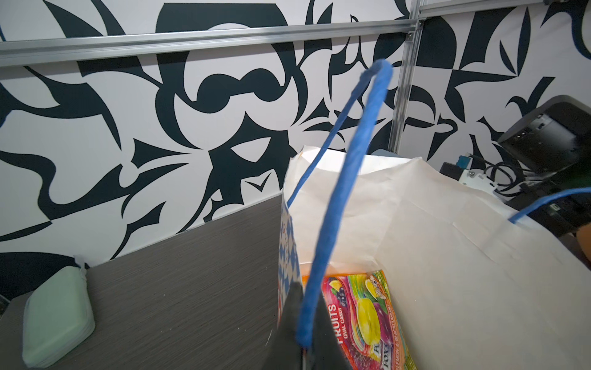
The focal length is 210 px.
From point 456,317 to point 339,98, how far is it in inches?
23.50

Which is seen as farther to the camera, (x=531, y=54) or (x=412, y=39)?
(x=412, y=39)

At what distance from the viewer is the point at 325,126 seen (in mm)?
696

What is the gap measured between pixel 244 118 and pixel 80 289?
1.523ft

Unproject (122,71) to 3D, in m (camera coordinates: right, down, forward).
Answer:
(-0.349, -0.188, 0.397)

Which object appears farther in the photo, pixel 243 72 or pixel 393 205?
pixel 243 72

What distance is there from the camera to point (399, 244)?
11.43 inches

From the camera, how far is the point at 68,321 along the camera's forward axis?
0.341m

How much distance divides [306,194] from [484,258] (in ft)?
0.622

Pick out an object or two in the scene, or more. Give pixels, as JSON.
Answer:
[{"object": "blue cord handle", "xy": [347, 179]}]

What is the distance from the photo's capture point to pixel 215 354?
32.9 centimetres

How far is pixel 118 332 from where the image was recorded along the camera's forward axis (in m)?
0.361

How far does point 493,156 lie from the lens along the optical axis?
2.014 feet

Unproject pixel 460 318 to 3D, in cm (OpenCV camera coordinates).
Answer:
(17.0, 14.4, 22.3)

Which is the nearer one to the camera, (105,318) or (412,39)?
(105,318)

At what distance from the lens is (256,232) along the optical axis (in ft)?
1.755

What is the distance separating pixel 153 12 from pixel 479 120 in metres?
0.851

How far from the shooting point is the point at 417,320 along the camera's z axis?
27.3 cm
